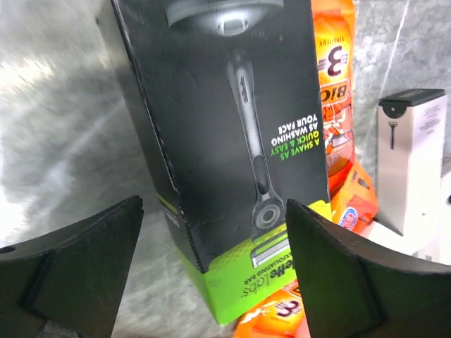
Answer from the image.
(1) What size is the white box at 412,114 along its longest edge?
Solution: 6.0 in.
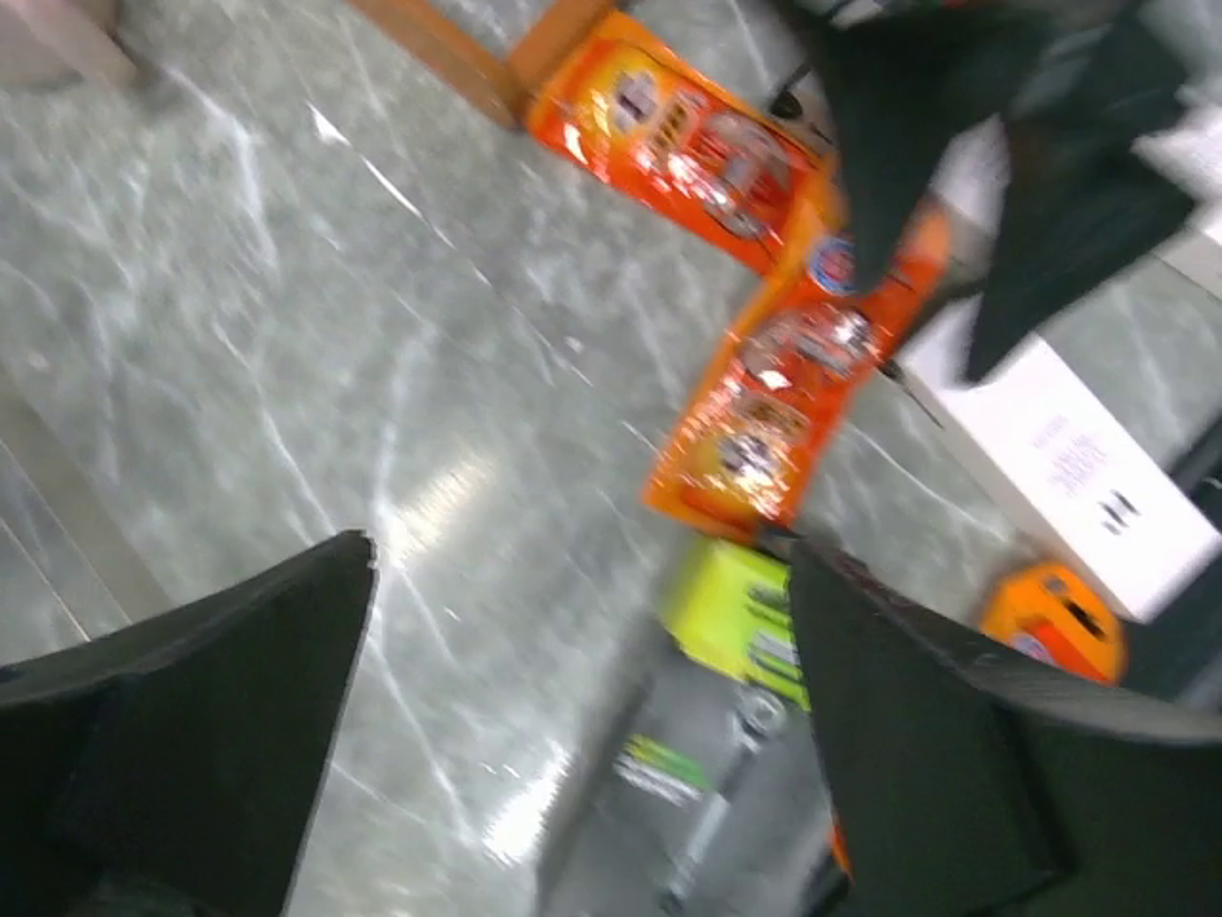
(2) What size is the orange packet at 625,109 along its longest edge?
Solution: 5.1 in.
